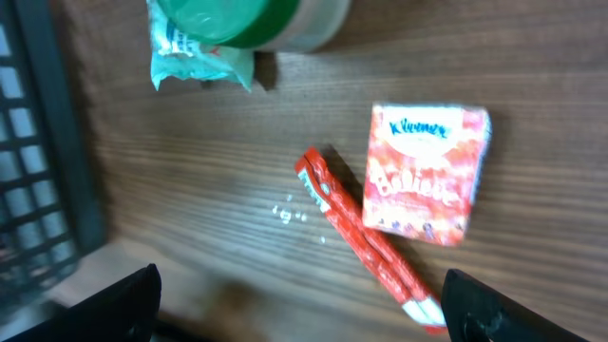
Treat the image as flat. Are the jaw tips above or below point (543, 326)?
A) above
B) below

A

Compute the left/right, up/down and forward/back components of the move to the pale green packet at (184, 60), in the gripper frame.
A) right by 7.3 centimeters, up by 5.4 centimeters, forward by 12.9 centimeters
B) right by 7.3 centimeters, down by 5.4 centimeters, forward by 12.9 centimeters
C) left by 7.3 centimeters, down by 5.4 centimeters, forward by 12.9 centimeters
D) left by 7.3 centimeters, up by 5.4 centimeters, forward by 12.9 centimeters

D

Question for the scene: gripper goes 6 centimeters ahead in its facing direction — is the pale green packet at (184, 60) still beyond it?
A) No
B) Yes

B

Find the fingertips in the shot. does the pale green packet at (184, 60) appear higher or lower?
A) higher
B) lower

A

